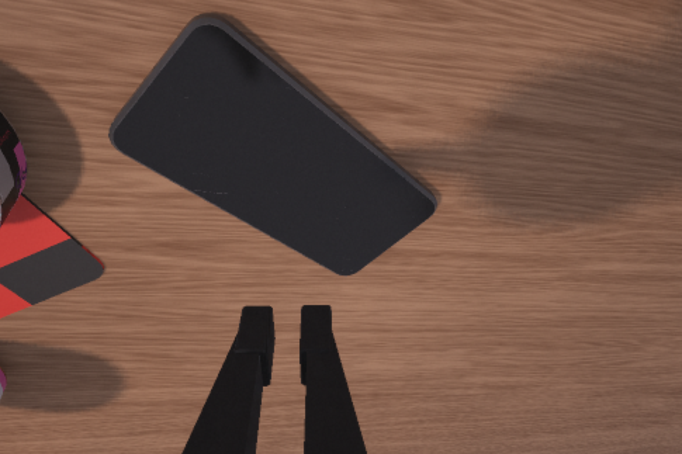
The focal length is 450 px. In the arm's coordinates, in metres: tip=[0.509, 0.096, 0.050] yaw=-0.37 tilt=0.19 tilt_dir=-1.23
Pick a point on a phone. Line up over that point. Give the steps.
Phone: pixel (267, 149)
Going straight down, the gripper lands at: (273, 152)
Gap right in the image ≈ -0.003 m
Gap up in the image ≈ 0.001 m
Image right, in the arm's axes = (cos(yaw), sin(yaw)) = (cos(-0.37), sin(-0.37)) = (0.932, -0.362)
Image up, in the arm's axes = (-sin(yaw), cos(yaw)) = (0.362, 0.932)
Move = gap right · image right + gap up · image up = -0.003 · (0.932, -0.362) + 0.001 · (0.362, 0.932) = (-0.002, 0.002) m
Target = tip + move = (0.509, 0.096) + (-0.002, 0.002) = (0.507, 0.098) m
Distance to move = √((-0.002)² + 0.002²) = 0.003 m
Lined up before moving (within 0.02 m)? 0.003 < 0.02, so yes
